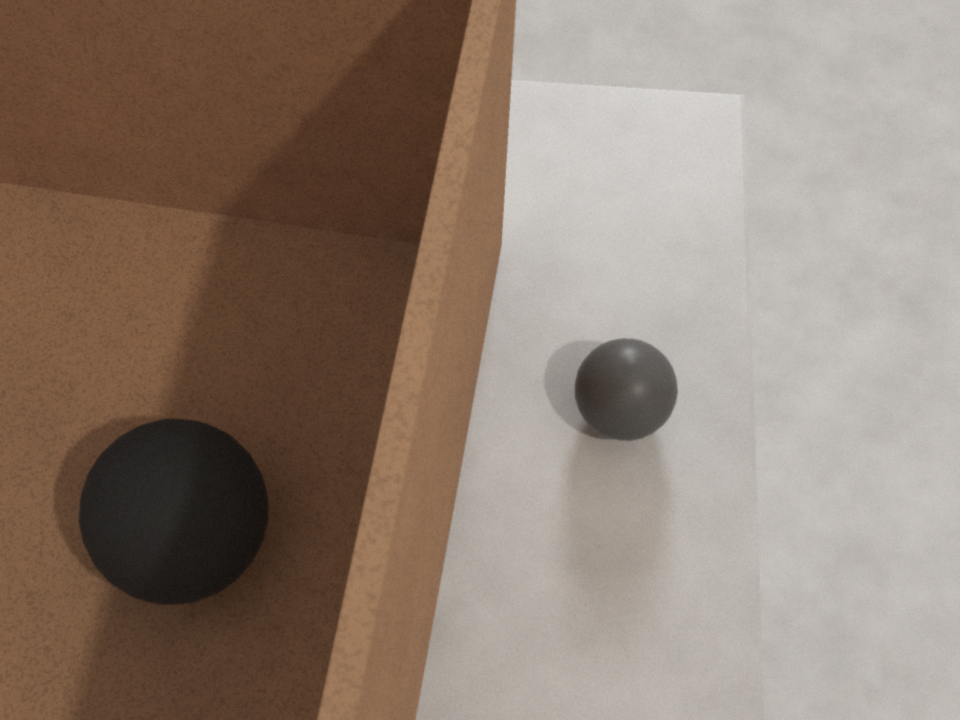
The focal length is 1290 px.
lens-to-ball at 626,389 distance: 416 mm
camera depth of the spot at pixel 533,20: 1406 mm
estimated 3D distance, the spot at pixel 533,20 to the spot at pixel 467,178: 1161 mm
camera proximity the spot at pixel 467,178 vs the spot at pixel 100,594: the spot at pixel 467,178
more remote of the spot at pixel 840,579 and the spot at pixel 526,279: the spot at pixel 840,579
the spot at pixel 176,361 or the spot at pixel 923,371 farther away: the spot at pixel 923,371
